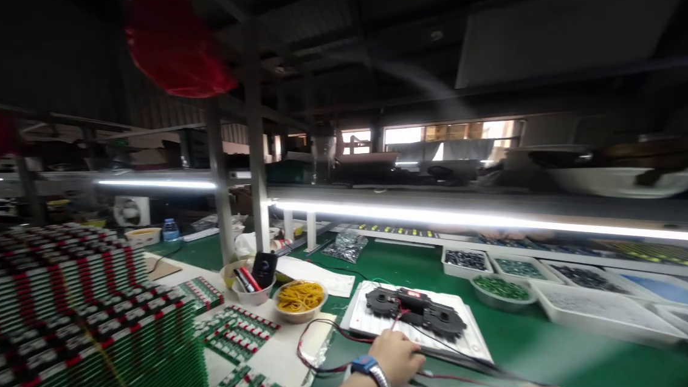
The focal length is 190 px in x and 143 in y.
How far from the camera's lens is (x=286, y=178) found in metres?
0.588

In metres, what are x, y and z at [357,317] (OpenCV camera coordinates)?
(0.034, 0.413, 0.477)

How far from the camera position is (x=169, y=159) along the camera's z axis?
0.767m

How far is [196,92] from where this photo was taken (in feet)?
1.306

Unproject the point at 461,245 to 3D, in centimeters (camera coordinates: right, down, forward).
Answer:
(51.0, 30.1, 85.4)

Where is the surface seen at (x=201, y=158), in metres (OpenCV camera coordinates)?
(-0.519, -0.172, 0.677)

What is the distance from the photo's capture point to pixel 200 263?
2.576ft

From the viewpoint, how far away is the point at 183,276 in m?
0.651

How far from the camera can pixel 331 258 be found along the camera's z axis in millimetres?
828

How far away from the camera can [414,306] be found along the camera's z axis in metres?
0.487

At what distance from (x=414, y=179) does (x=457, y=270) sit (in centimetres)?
51.6

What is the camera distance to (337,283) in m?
0.631

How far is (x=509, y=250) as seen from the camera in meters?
0.820

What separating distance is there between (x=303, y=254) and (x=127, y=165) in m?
0.955

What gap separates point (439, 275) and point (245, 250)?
74.8 cm
